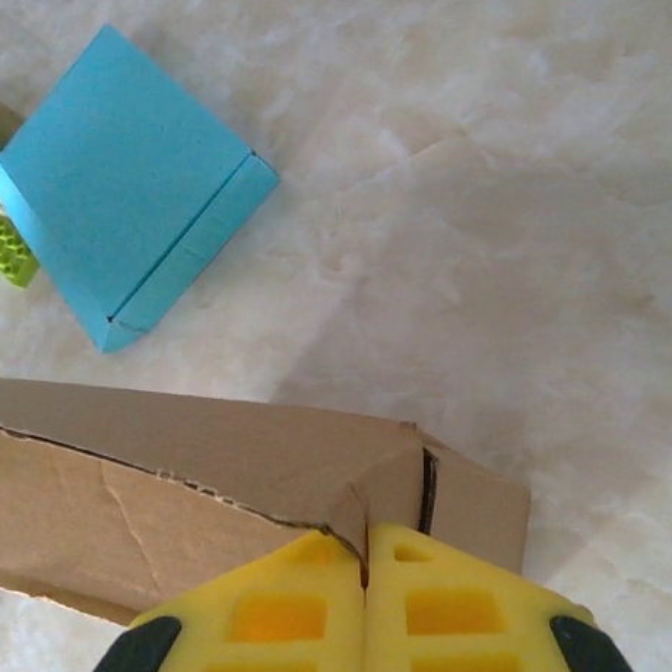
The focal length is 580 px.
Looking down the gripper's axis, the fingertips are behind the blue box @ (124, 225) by 27.5 cm.
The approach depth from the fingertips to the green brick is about 33.7 cm.
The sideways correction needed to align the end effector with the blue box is 14.1 cm to the left.
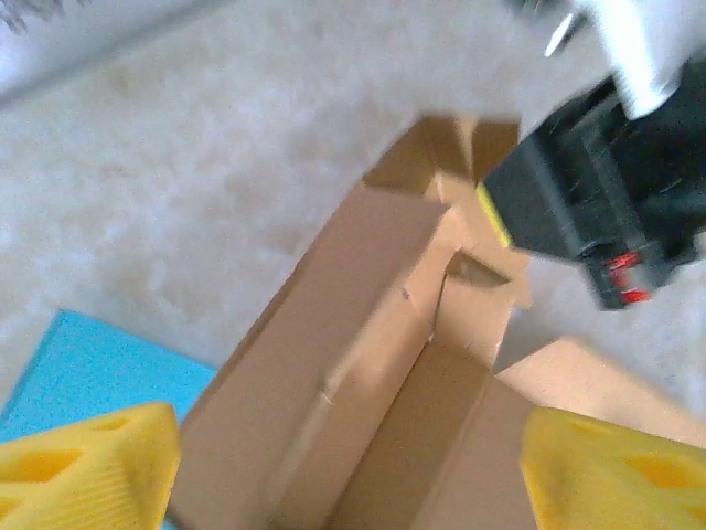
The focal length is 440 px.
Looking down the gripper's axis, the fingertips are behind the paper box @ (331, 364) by 5.8 cm.
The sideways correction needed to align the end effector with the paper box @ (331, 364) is 0.6 cm to the left.
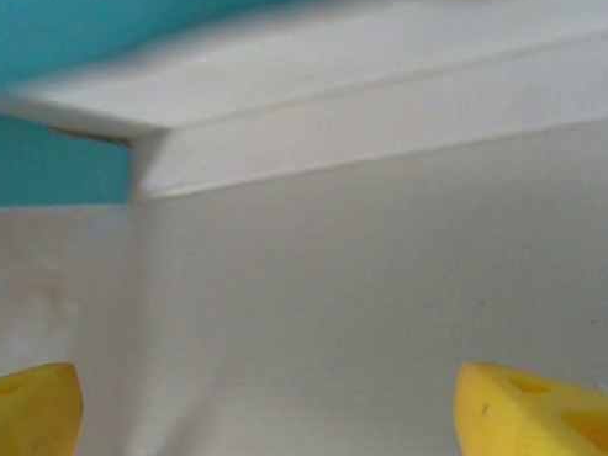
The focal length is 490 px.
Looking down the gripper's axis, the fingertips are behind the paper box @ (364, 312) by 6.3 cm.
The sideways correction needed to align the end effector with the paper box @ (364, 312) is 3.3 cm to the right.
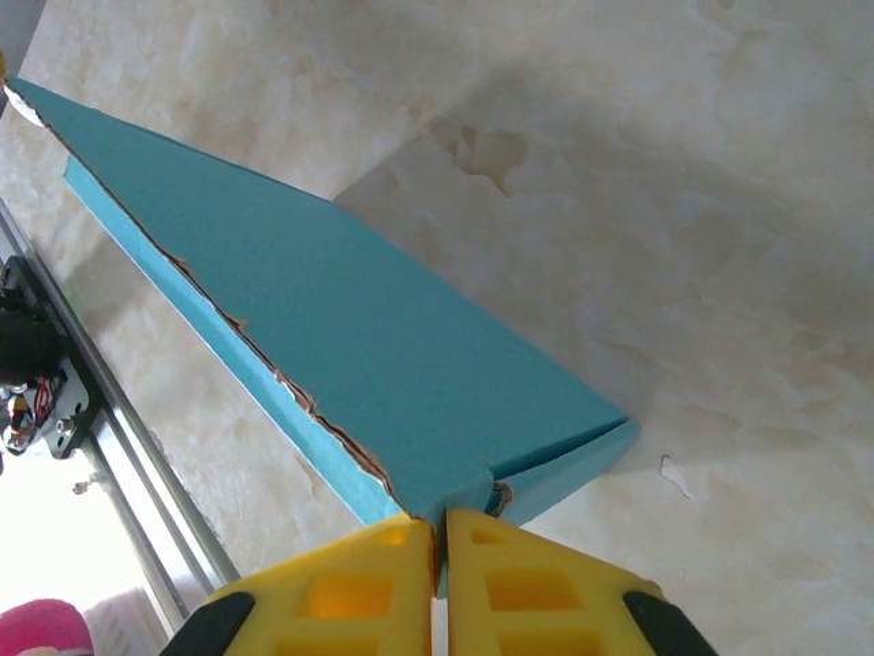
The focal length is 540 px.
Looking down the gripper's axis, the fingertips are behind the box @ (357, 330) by 6.7 cm.
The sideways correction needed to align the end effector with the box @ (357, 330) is 2.3 cm to the left.
